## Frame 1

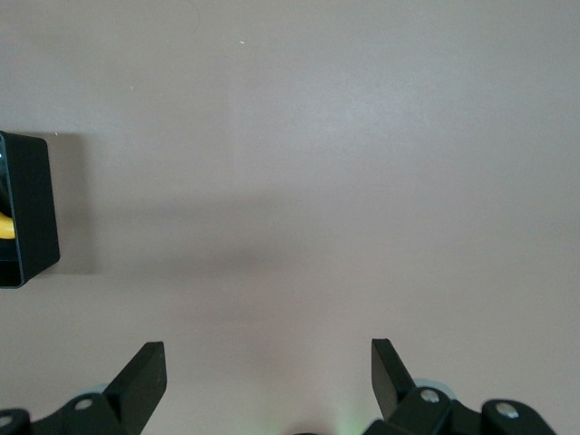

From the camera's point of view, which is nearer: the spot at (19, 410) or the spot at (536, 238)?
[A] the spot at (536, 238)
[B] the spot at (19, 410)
[B]
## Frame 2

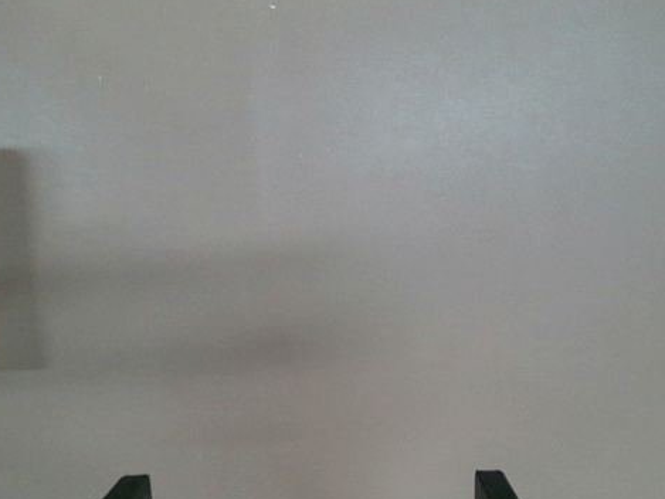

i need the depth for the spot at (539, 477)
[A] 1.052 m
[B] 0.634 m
[B]
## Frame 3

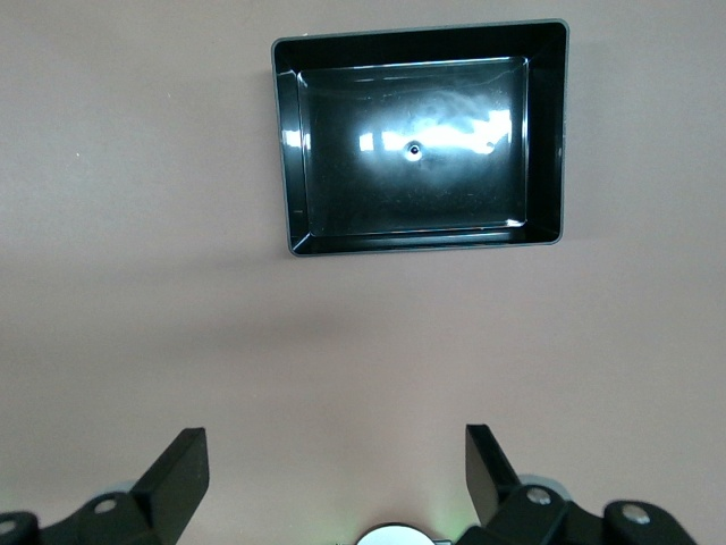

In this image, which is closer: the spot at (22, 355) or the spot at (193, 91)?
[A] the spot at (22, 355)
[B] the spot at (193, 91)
[B]
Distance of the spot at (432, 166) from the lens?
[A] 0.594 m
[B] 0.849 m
[A]
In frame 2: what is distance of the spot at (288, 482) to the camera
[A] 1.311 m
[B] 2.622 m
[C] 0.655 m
[C]
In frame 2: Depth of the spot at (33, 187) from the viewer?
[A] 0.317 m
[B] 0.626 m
[B]
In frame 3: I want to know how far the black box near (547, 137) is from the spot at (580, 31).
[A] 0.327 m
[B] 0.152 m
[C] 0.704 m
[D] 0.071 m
[B]
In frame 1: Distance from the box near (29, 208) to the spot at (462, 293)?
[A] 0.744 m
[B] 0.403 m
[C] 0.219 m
[A]
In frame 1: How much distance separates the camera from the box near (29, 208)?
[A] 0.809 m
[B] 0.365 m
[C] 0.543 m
[C]
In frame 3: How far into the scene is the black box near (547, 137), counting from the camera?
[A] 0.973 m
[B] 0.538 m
[B]
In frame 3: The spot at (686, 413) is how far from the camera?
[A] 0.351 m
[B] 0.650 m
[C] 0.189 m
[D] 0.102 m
[B]
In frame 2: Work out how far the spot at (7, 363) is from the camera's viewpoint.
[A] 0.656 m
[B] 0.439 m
[A]
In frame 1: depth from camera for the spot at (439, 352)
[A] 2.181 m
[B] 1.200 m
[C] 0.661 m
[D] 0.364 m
[C]
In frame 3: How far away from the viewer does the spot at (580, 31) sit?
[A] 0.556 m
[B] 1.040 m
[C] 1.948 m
[A]
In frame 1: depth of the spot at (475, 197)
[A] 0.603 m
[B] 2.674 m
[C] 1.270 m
[A]
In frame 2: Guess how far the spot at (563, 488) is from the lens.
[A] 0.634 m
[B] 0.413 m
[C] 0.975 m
[A]
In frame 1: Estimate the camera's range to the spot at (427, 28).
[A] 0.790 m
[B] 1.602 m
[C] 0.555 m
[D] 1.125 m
[C]
